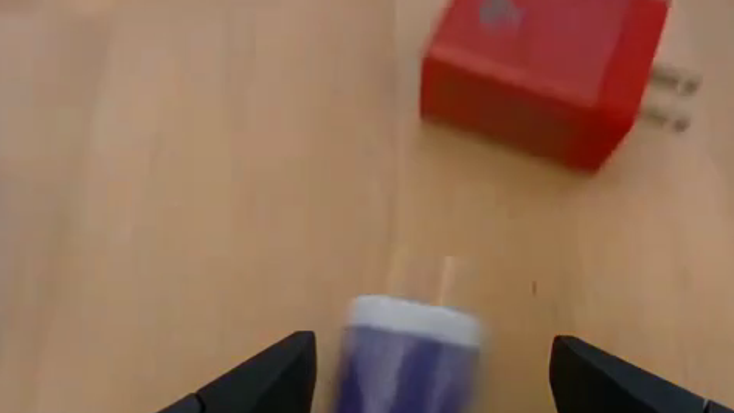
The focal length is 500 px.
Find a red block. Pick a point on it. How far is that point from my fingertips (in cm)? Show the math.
Where the fingertips would meet: pixel (431, 355), depth ≈ 11.0 cm
Red block: pixel (537, 67), depth ≈ 12.1 cm
Forward = object depth - fingertip depth = 12.1 - 11.0 = 1.1 cm
Right of the fingertips ≈ 2.7 cm
Down from the fingertips ≈ -6.7 cm
Straight-line distance = √(forward² + right² + down²) = √(1.1² + 2.7² + (-6.7)²) = 7.3 cm
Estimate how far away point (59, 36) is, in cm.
15.9
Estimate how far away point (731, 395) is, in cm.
12.4
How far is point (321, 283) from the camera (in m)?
0.134
